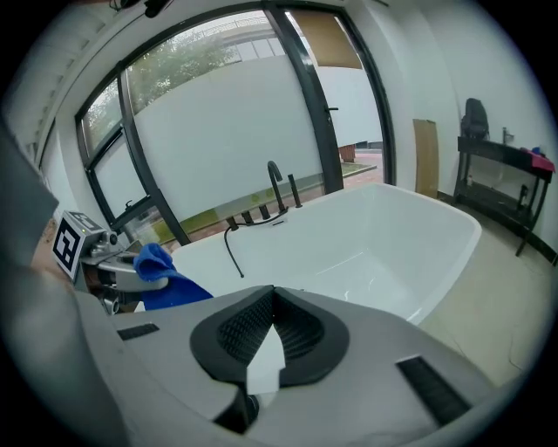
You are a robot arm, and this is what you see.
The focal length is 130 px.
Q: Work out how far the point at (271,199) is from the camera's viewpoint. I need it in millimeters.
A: 1181
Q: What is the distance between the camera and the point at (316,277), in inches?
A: 30.8
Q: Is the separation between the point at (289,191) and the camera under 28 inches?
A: no
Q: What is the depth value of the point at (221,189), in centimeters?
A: 107.6
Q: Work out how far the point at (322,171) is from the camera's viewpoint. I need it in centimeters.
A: 111.8
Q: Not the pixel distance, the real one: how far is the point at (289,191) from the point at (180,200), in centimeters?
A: 100.5
